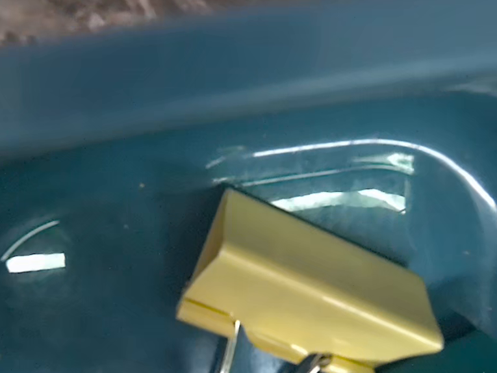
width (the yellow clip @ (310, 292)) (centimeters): 3
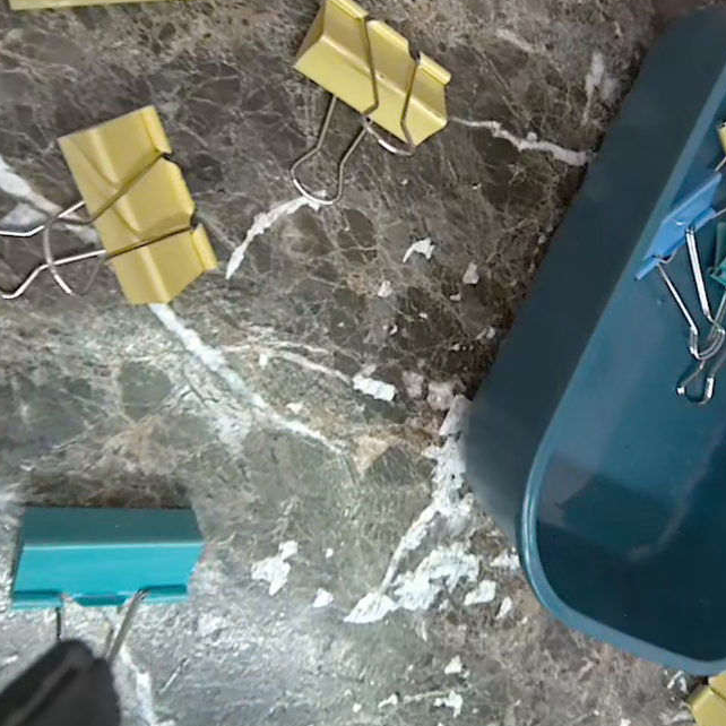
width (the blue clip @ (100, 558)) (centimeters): 3
